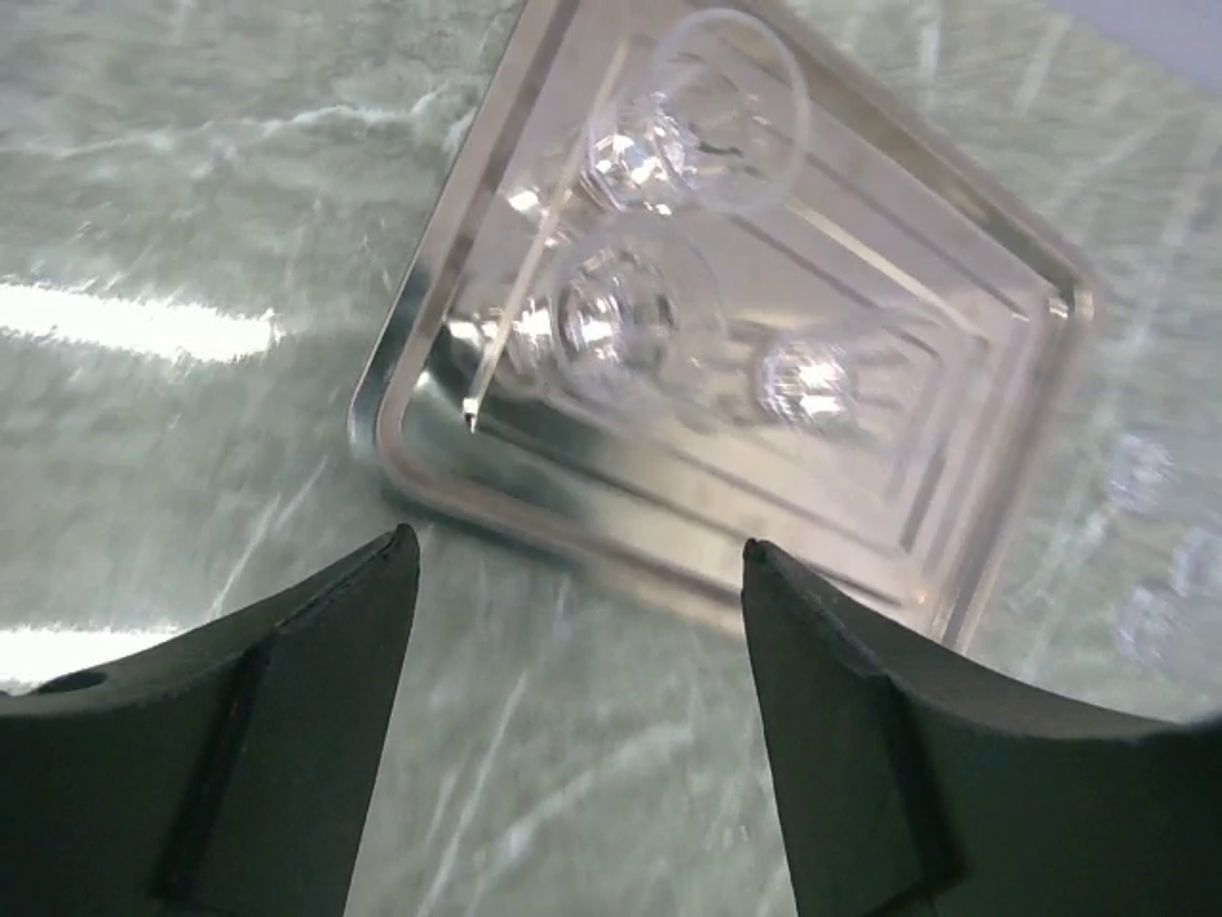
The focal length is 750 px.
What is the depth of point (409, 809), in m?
0.307
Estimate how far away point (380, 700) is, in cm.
12.6
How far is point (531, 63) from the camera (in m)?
0.287
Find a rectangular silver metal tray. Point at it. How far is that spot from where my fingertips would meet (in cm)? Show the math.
Where the fingertips would meet: at (578, 552), depth: about 14.9 cm
Rectangular silver metal tray: at (888, 224), depth: about 36.5 cm
Ahead = object depth - fingertip depth = 36.5 - 14.9 = 21.6 cm
Right of the fingertips: about 14.4 cm
Down from the fingertips: about -13.5 cm
Straight-line distance = sqrt(ahead^2 + right^2 + down^2) = sqrt(21.6^2 + 14.4^2 + (-13.5)^2) = 29.3 cm
